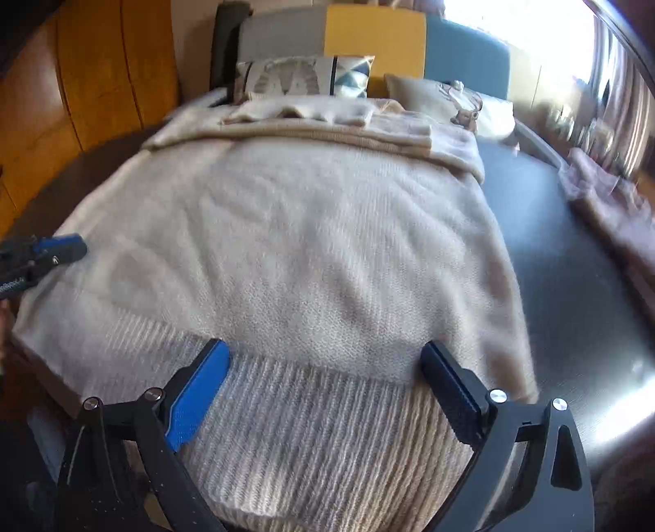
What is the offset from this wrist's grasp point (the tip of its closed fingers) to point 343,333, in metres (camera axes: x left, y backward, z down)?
(-0.008, 0.017, -0.009)

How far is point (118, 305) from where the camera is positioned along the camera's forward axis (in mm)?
119

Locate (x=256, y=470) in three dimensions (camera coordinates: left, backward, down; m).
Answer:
(0.026, -0.073, 0.076)

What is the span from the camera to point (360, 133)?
247 mm

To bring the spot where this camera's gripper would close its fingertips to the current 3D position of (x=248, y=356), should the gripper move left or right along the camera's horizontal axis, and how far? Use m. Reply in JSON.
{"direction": "left", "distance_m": 0.035}

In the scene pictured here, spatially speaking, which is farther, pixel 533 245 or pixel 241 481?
pixel 533 245

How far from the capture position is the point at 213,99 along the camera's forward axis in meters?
0.694

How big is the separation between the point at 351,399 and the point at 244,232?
11.8 centimetres

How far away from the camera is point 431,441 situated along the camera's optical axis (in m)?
0.079

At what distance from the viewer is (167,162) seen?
0.241m

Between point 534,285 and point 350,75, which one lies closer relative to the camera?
point 534,285

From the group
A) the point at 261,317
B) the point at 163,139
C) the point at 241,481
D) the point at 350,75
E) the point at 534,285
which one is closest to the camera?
the point at 241,481

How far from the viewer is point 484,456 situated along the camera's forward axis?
40mm

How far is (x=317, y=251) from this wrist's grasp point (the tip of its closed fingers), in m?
0.052

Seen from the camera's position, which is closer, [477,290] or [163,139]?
[477,290]

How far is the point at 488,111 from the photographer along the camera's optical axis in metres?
0.587

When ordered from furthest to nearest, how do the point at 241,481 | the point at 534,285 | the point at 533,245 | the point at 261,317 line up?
the point at 533,245
the point at 534,285
the point at 261,317
the point at 241,481

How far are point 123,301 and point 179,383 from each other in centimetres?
9.4

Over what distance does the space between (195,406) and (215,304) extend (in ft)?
0.195

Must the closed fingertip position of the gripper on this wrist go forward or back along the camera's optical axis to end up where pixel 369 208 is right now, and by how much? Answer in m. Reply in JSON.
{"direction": "forward", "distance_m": 0.043}

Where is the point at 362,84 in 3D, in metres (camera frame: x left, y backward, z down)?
(-0.132, -0.675, -0.643)

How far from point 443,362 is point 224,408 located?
0.092m

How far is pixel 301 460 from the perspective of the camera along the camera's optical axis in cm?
7.7

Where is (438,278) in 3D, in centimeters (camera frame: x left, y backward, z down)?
(-6.6, -13.4, 0.3)

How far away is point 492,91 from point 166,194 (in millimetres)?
1110

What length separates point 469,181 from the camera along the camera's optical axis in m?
0.210

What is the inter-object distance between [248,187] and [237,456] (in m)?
0.184
